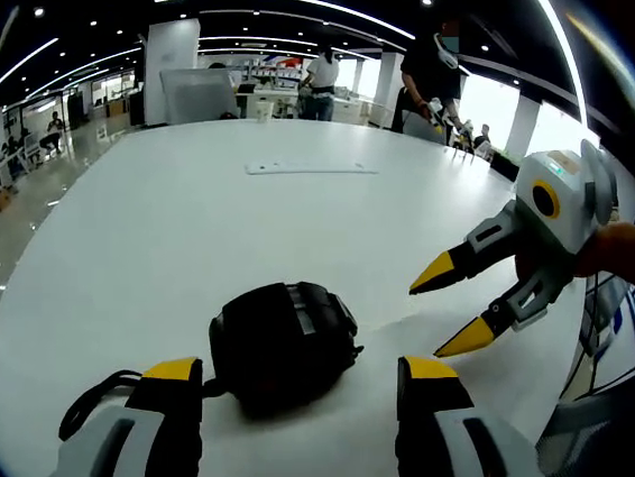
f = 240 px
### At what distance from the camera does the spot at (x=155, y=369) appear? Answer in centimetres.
It's about 7.3 cm away.

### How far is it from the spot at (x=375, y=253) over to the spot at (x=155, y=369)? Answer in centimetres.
They're about 27.3 cm apart.

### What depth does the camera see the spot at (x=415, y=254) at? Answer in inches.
12.4 in from the camera.

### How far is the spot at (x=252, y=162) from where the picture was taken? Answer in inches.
Looks like 19.1 in.

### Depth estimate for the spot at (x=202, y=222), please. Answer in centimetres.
29.4 cm.

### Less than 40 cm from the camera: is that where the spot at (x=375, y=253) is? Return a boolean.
True

